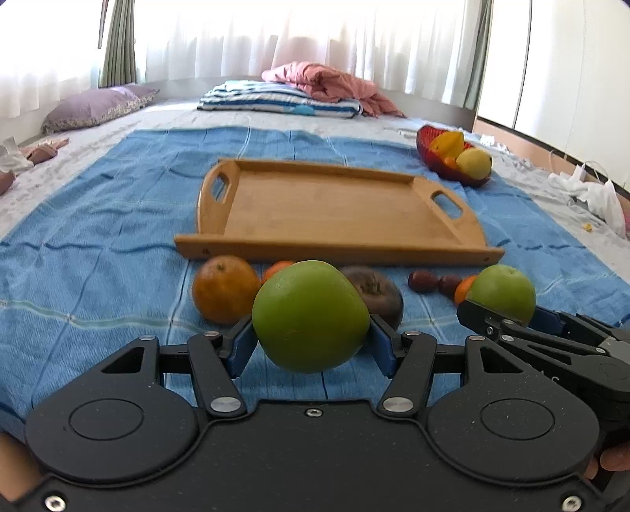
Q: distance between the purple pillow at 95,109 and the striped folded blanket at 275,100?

32.0in

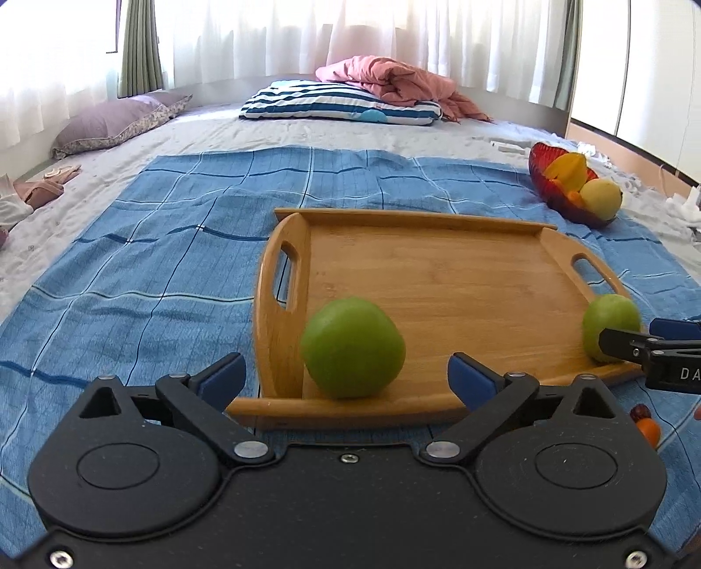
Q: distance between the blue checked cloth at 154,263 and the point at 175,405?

10.9in

